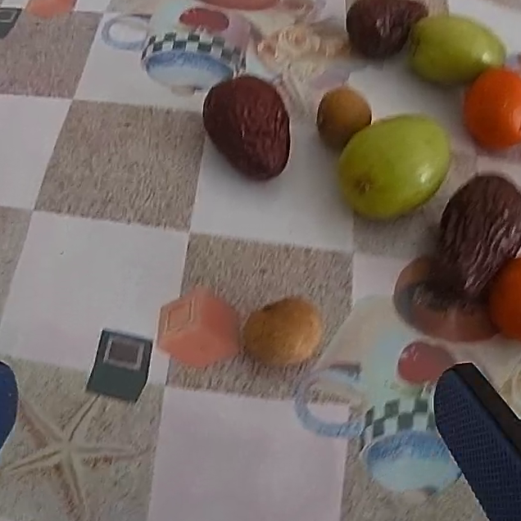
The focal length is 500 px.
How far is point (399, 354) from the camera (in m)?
0.182
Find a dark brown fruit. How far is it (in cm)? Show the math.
Position in the image: (246, 121)
Edges: (233, 79), (263, 179)
Span in the image = √((263 - 233)² + (179 - 79)²) = 104 px
Physical span ≈ 4.3 cm
Depth = focal length · physical span / span in the image = 500 · 4.3 / 104 = 20.7 cm
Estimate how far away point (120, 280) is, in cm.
19.1
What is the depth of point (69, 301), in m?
0.185
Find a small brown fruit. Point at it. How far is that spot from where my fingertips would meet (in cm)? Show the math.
Where the fingertips would meet: at (220, 346), depth ≈ 13.1 cm
Small brown fruit: at (283, 332), depth ≈ 16.4 cm
Forward = object depth - fingertip depth = 16.4 - 13.1 = 3.3 cm
Right of the fingertips ≈ 2.1 cm
Down from the fingertips ≈ 0.4 cm
Distance = √(forward² + right² + down²) = √(3.3² + 2.1² + 0.4²) = 3.9 cm
